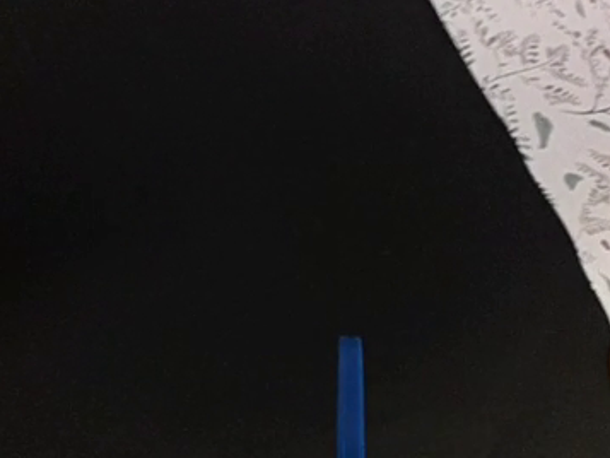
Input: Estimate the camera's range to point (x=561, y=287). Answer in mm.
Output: 307 mm.
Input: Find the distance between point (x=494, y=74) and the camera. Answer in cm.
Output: 35.3 cm.
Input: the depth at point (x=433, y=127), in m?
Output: 0.306 m.
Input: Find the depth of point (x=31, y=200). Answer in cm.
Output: 19.8 cm.
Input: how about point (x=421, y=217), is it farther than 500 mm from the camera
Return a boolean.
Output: False
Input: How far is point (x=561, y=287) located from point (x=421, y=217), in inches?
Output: 4.0 in.
